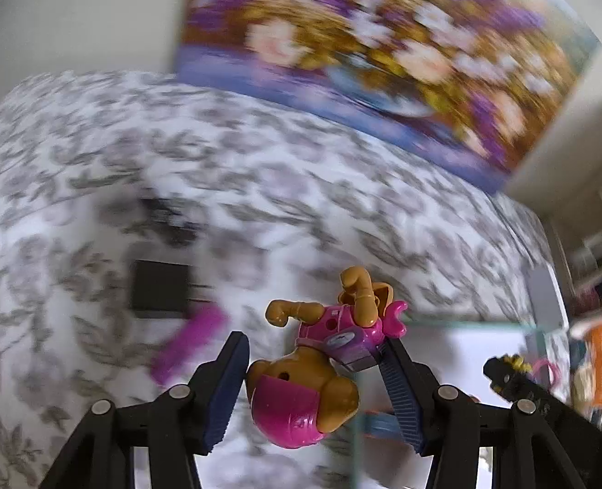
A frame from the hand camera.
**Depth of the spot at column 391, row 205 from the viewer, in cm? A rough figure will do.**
Roughly 33 centimetres from the viewpoint.

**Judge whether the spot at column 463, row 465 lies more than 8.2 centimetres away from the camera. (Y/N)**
N.

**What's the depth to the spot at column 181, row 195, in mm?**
Around 266 millimetres.

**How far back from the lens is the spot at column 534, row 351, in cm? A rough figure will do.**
I'd say 27 centimetres.

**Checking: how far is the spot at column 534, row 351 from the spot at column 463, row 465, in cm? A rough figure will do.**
About 38 centimetres apart.

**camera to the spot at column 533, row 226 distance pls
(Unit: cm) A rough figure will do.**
Looks like 44 centimetres.

